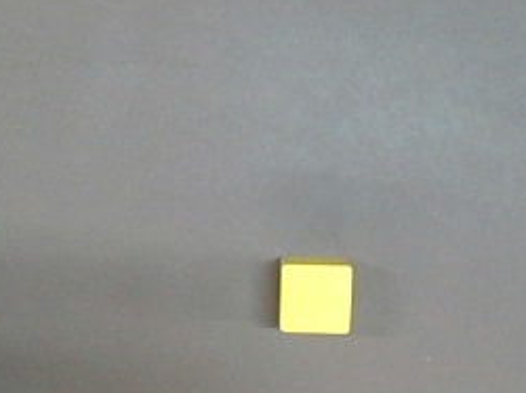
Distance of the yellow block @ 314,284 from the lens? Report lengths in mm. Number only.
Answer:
581
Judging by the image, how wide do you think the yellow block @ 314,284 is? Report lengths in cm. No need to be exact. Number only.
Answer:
5
